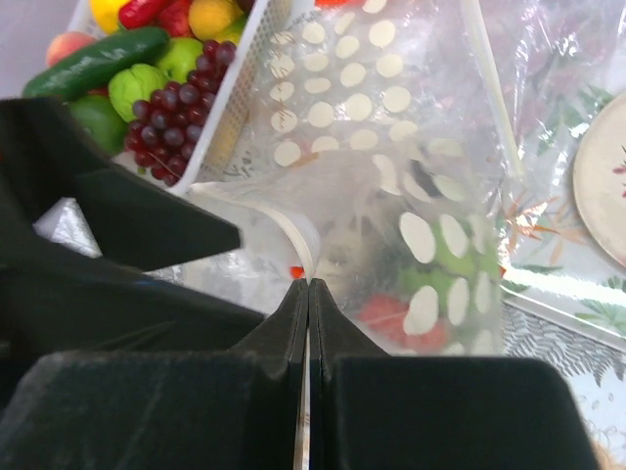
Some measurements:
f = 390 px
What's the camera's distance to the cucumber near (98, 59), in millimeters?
410 millimeters

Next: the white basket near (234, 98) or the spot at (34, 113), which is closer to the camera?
The spot at (34, 113)

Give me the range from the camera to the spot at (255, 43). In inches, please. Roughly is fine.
16 inches

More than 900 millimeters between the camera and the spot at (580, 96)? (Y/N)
N

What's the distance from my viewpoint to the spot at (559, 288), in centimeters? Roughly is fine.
37 centimeters

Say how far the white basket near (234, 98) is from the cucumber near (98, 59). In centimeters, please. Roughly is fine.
15 centimeters

